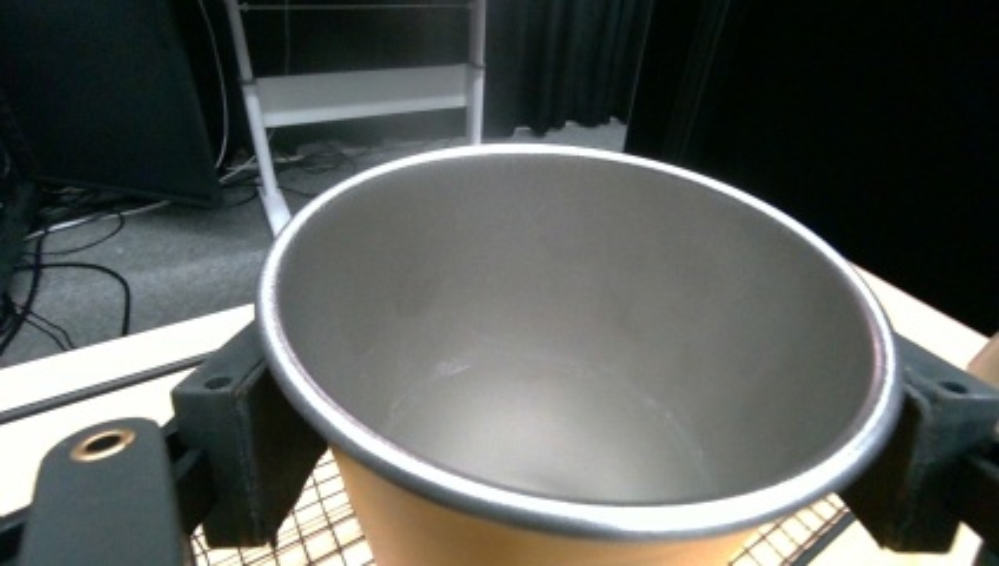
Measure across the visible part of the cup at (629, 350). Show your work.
Physical size ≈ 8.2 cm
Endpoints: (260, 281), (899, 401)
Apparent size = √((899 - 260)² + (401 - 281)²) = 650 px
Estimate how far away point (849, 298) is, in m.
0.08
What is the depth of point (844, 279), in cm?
7.9
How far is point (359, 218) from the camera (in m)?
0.09
